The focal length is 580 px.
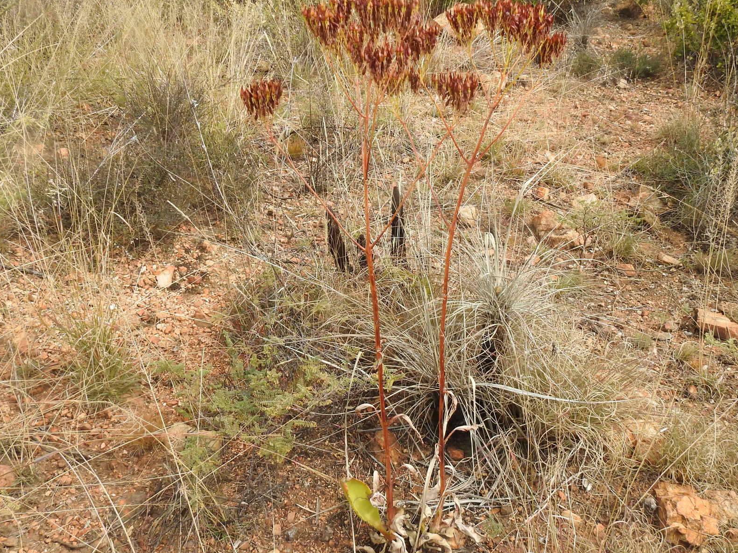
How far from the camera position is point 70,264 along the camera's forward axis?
2.33 m

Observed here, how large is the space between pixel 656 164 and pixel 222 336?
2777mm

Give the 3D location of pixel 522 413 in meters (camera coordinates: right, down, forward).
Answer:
(0.54, 0.48, 1.98)

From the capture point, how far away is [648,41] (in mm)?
5178

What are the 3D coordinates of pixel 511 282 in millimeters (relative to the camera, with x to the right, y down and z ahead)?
(545, 23, 2171)

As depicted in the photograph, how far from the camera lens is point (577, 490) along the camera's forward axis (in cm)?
184

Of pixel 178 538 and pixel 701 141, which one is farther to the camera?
pixel 701 141

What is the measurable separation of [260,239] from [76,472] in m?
1.31

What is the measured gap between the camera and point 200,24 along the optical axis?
4476 mm

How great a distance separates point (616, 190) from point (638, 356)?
4.76 ft

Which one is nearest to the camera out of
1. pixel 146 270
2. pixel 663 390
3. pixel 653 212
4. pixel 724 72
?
pixel 663 390

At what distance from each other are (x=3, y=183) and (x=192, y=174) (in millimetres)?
807

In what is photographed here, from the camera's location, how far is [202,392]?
2.09m

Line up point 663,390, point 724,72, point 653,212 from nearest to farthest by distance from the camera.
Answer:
point 663,390 → point 653,212 → point 724,72

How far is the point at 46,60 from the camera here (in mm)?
3573

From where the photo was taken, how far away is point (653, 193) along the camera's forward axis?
332 cm

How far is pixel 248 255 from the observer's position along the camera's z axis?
239cm

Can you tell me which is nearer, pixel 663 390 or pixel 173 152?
pixel 663 390

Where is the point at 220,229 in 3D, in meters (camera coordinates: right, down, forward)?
(-0.74, -0.24, 2.97)

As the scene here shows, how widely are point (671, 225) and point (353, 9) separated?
93.3 inches

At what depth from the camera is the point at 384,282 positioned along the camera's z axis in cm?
239

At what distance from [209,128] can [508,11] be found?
2160 millimetres

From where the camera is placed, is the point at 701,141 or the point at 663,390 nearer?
the point at 663,390
